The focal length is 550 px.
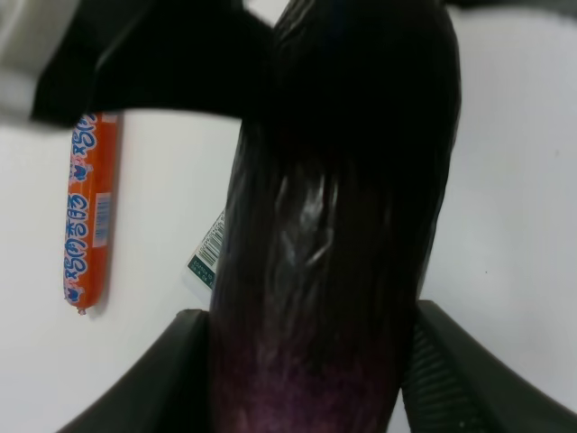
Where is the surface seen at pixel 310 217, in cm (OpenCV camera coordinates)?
(0.3, 0.0, 9.3)

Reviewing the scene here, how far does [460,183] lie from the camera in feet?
1.004

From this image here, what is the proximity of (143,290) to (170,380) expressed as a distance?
0.327 m

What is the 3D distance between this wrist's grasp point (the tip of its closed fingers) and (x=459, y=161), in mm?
213

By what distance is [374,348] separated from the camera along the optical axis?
97mm

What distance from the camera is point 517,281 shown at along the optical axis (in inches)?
11.82

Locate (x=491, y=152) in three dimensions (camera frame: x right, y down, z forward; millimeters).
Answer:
(108, -35, 298)

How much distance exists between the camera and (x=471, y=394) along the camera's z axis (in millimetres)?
82

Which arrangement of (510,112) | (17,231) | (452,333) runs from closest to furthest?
(452,333) < (510,112) < (17,231)

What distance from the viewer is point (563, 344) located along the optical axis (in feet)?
0.968

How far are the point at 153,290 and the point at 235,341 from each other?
0.315 metres

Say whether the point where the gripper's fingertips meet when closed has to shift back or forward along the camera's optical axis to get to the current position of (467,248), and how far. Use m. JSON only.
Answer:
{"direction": "forward", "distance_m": 0.189}

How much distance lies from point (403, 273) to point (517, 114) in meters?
0.225

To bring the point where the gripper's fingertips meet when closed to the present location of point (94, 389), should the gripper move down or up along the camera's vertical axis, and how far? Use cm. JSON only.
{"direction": "down", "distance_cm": 10.6}

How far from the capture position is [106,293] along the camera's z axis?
0.417 m

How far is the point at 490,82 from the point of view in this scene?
29.4 cm

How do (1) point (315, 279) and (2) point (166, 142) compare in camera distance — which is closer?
(1) point (315, 279)

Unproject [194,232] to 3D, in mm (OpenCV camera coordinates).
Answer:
(-67, 10, 379)

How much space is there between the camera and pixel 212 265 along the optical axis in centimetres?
32.8

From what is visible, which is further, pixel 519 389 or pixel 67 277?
pixel 67 277

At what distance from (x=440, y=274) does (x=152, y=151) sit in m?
0.210

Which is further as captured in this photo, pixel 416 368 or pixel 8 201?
pixel 8 201

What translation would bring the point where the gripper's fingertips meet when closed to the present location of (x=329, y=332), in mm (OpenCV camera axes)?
(3, -8, -27)

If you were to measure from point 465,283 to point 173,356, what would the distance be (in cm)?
24.7

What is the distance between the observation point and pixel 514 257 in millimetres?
299

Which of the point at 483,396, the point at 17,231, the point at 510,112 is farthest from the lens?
the point at 17,231
